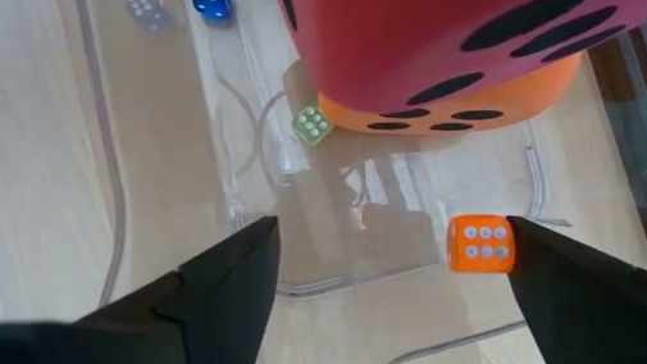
To grasp the tiny orange die, the jaws have to slide right.
